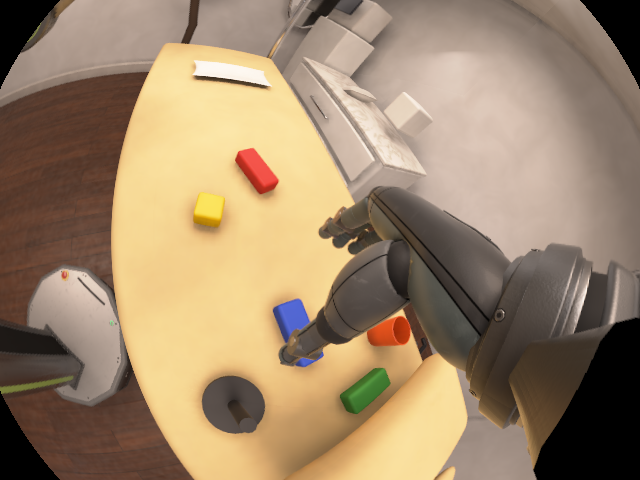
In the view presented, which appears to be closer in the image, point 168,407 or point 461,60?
point 168,407

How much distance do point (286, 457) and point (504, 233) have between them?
1790mm

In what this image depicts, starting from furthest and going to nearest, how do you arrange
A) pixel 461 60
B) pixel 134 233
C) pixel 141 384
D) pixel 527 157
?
pixel 461 60
pixel 527 157
pixel 134 233
pixel 141 384

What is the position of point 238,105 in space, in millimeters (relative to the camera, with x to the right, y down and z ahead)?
(-291, -481, 619)

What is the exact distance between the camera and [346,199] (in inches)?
27.13

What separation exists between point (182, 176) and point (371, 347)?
620 millimetres

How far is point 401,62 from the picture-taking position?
1.498 m

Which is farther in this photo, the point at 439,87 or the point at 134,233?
the point at 439,87

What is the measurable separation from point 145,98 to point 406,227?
2.672ft

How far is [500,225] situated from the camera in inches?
47.39

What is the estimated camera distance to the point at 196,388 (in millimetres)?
255

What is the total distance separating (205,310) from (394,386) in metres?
0.511

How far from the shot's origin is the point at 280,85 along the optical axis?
852mm

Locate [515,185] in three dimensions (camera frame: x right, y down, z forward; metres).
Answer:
(1.430, -0.399, 1.058)

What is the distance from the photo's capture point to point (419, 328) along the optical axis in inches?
70.55

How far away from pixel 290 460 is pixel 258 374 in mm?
209

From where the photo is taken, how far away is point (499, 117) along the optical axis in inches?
40.06

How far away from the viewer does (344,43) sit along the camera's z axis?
1.397 m

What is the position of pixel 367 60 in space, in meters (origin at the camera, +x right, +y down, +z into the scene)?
(0.539, -2.035, 1.773)

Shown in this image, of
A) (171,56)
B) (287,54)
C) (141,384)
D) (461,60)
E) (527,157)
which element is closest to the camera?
(141,384)

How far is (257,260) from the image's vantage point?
43.1cm

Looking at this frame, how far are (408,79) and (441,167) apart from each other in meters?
0.945

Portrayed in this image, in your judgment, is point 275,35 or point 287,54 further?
point 287,54
